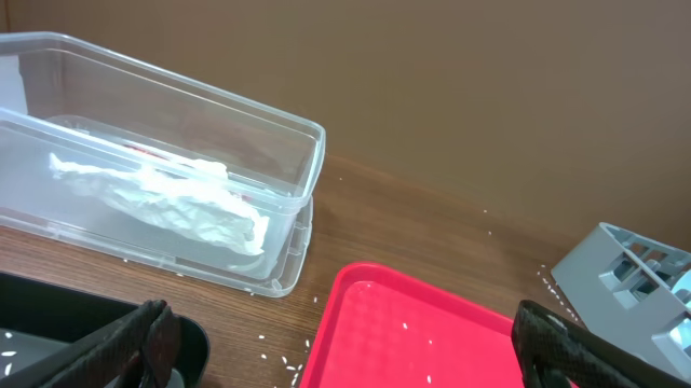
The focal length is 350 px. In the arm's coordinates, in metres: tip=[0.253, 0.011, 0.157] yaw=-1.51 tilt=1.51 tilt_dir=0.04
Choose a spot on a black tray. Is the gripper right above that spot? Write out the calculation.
Black tray: pixel (51, 314)
Where the gripper would land: below the picture
Error right in the picture: about -0.136 m
Error up in the picture: about 0.081 m
Picture right, in the arm's axes = (cos(yaw), sin(yaw)) = (cos(-1.51), sin(-1.51)) = (0.061, -0.998)
Picture up, in the arm's axes = (-sin(yaw), cos(yaw)) = (0.998, 0.061)
Move = error right * picture right + error up * picture up = -0.136 * (0.061, -0.998) + 0.081 * (0.998, 0.061) = (0.073, 0.141) m
Target = tip + move = (0.253, 0.011) + (0.073, 0.141) = (0.326, 0.152) m
Distance to move = sqrt(0.073^2 + 0.141^2) = 0.159 m
Lined up (within 0.02 m)? 0.159 >= 0.02, so no
